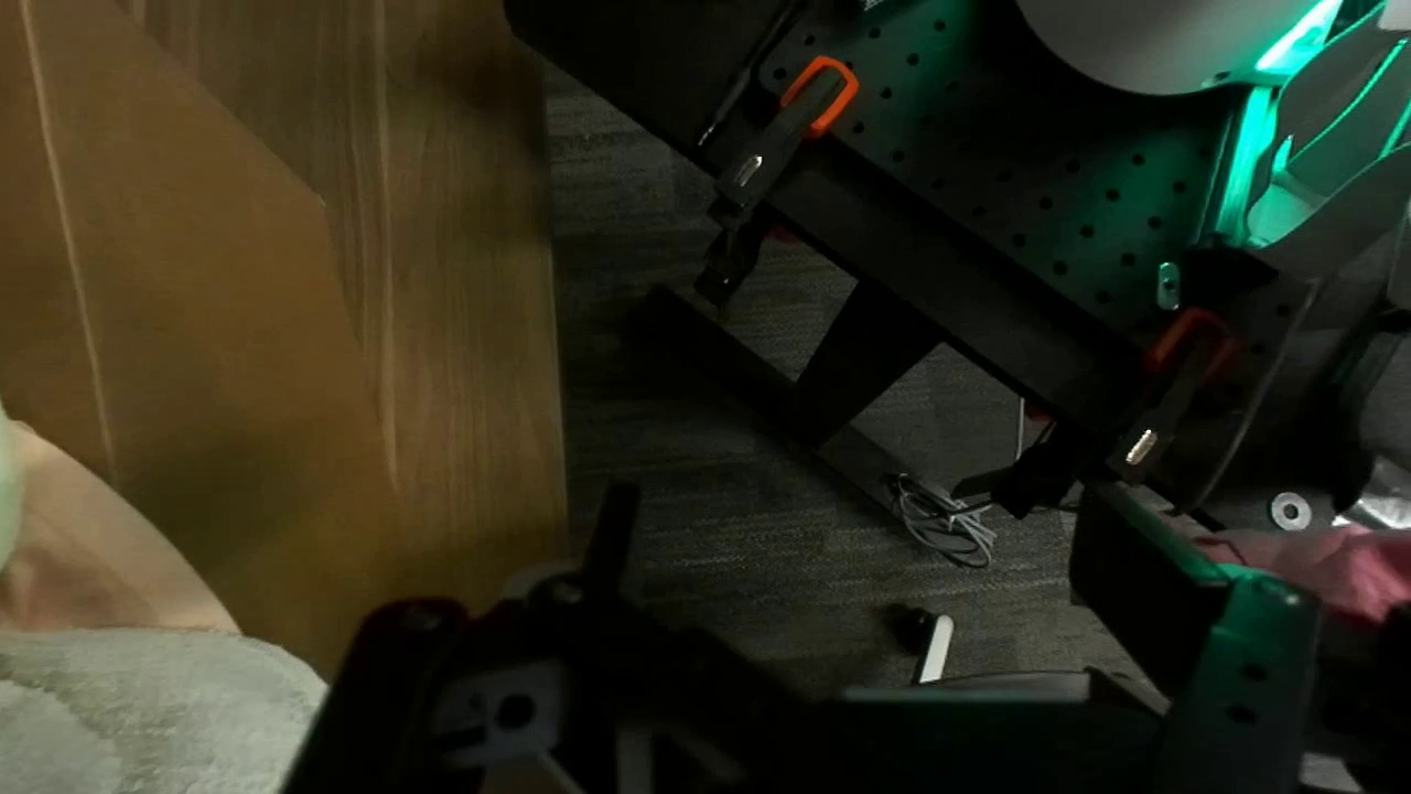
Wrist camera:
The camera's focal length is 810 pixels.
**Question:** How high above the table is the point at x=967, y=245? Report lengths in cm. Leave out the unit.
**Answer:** 13.2

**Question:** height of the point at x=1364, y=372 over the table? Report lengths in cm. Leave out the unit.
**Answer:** 13.9

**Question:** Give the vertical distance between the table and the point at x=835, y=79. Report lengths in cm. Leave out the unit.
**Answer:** 15.4

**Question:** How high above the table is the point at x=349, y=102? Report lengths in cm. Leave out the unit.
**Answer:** 0.0

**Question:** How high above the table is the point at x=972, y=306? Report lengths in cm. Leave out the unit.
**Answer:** 12.9

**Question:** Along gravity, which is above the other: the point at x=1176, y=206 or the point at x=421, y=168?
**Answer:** point at x=1176, y=206

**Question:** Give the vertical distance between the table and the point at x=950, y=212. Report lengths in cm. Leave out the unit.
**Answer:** 13.9

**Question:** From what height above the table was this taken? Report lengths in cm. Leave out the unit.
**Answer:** 52.7

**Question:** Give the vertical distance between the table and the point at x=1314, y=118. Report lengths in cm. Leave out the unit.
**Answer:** 18.8

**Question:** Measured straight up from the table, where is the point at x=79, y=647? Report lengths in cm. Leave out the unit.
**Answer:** 27.6

